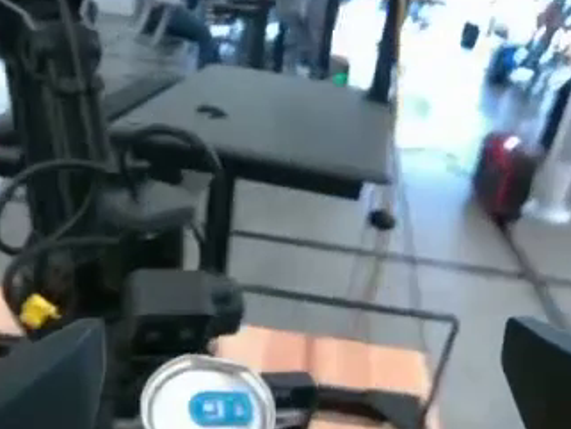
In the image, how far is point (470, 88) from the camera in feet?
16.730

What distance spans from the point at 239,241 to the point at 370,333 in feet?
2.896

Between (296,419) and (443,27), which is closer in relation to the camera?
(296,419)

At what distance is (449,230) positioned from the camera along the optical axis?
10.397 feet

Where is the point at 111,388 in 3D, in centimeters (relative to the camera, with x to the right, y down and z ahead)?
(-9.7, 9.7, 31.1)

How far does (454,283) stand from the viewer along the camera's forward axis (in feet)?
8.684

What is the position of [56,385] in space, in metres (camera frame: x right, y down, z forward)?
(-0.034, 0.025, 0.083)

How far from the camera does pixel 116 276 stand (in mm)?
361

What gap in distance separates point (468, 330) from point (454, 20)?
3407mm

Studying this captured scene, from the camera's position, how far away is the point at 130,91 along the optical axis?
3.647 feet

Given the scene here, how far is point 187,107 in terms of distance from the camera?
42.07 inches

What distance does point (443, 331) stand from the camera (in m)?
2.233

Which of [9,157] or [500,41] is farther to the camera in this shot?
[500,41]

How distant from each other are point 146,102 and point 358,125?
1.309 ft

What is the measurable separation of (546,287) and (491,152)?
1097mm

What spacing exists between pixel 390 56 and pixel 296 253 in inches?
61.16

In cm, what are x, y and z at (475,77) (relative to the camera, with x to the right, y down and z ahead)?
(161.8, -116.4, 505.6)

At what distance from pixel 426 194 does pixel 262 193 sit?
1.036m

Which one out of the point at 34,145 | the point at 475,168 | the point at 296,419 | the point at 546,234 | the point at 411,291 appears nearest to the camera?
the point at 296,419

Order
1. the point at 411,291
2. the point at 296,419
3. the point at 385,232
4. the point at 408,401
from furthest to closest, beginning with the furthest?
1. the point at 411,291
2. the point at 385,232
3. the point at 408,401
4. the point at 296,419

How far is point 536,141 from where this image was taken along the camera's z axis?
405.6 cm

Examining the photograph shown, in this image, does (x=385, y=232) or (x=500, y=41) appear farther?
(x=500, y=41)

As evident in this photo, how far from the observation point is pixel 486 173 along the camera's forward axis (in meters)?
3.572
